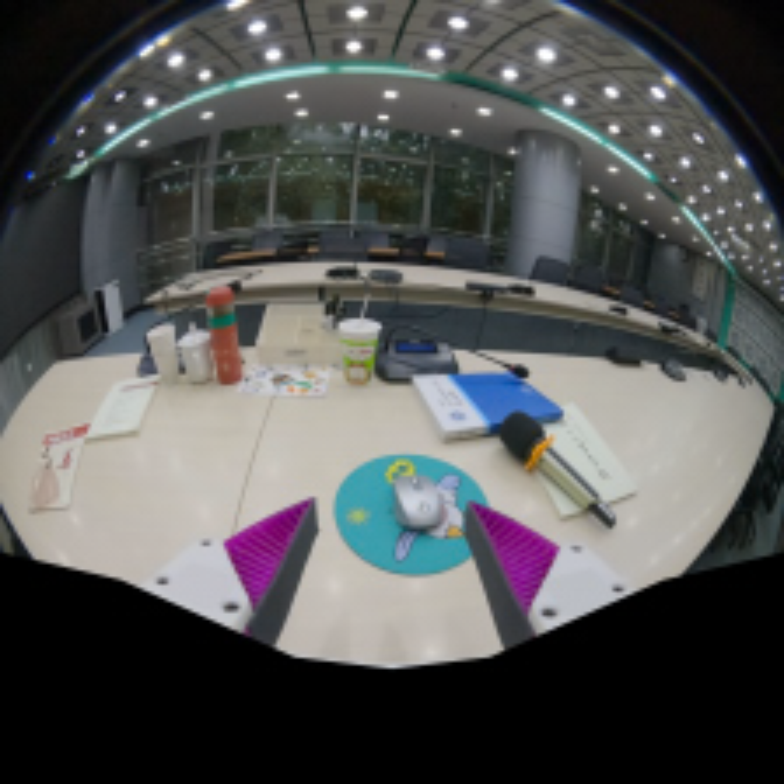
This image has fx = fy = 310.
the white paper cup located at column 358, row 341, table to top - 13.5 centimetres
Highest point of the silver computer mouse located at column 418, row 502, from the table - 3.7 centimetres
